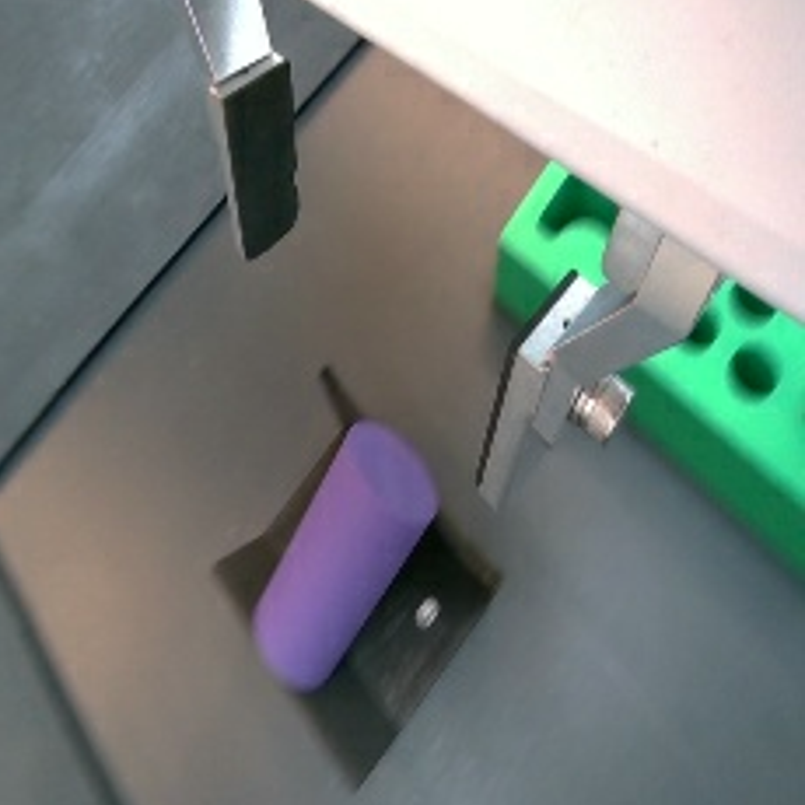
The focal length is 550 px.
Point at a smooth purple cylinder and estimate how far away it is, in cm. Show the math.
Position in the image: (376, 498)
Endpoints: (294, 534), (387, 583)
Apparent size = √((387 - 294)² + (583 - 534)²) = 105 px
Actual size ≈ 4.9 cm
Depth = focal length · actual size / apparent size = 550 · 4.9 / 105 = 25.7 cm
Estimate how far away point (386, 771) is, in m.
0.306
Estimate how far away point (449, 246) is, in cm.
37.4
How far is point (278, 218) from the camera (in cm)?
16.3
